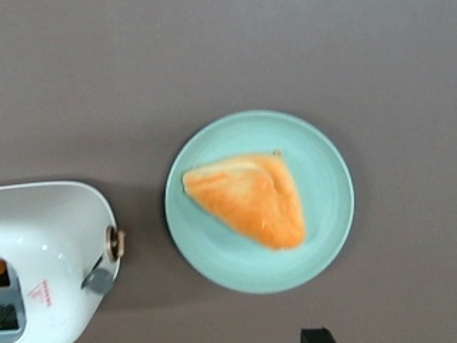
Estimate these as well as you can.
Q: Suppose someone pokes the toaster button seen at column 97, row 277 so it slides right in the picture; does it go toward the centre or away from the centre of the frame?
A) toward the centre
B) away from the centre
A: A) toward the centre
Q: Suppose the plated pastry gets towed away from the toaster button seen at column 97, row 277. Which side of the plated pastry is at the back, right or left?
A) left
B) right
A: A) left
